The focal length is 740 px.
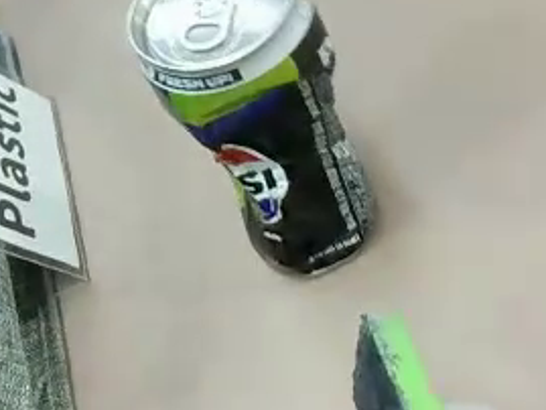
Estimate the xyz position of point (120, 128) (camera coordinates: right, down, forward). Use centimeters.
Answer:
(-7.8, -3.9, 37.5)

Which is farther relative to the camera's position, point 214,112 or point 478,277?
point 478,277

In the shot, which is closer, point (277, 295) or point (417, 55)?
point (277, 295)

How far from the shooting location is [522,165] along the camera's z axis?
1.007 feet

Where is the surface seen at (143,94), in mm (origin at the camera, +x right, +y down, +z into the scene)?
(-68, -58, 381)

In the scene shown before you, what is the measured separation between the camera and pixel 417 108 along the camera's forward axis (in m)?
0.334

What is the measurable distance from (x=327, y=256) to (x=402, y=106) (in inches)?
3.33

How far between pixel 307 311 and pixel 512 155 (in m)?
0.110

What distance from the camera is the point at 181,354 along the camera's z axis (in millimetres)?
308

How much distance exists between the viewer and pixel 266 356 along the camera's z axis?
0.299 meters

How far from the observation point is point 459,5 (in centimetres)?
35.3

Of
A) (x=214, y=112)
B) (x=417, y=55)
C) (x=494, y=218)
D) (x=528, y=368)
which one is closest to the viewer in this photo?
(x=214, y=112)

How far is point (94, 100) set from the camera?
0.388 metres

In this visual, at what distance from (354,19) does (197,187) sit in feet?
0.385

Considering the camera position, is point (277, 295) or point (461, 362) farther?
point (277, 295)

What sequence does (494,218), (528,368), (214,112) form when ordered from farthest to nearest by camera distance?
(494,218), (528,368), (214,112)

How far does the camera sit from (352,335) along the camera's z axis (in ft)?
0.965

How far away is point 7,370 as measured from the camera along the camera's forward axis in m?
0.264

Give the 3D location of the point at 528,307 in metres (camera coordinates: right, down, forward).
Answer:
(0.102, 0.041, 0.280)

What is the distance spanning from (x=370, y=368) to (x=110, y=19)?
0.331m

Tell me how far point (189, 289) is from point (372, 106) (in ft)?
0.387

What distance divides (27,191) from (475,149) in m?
0.203

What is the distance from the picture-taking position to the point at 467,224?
0.302 m
